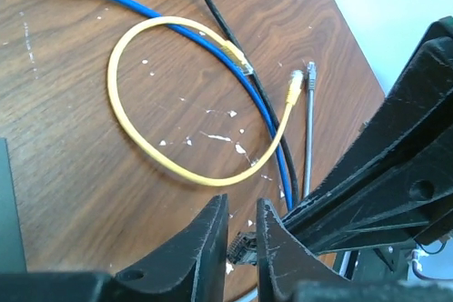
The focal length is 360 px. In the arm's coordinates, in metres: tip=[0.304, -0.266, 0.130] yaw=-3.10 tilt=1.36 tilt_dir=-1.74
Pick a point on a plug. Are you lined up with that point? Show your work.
Plug: at (244, 245)
Spot straight below the gripper: (111, 239)
Gap right in the image: about 0.009 m
Gap up in the image: about -0.015 m
Image right, in the arm's axes = (cos(yaw), sin(yaw)) = (cos(-3.10), sin(-3.10)) = (-0.999, -0.042)
Image up, in the arm's axes = (-sin(yaw), cos(yaw)) = (0.042, -0.999)
Move = gap right * image right + gap up * image up = 0.009 * (-0.999, -0.042) + (-0.015) * (0.042, -0.999) = (-0.010, 0.015) m
Goal = tip + move = (0.304, -0.266) + (-0.010, 0.015) = (0.294, -0.251) m
Length of the move = sqrt((-0.010)^2 + 0.015^2) = 0.018 m
Lined up (within 0.02 m)? 0.018 < 0.02, so yes
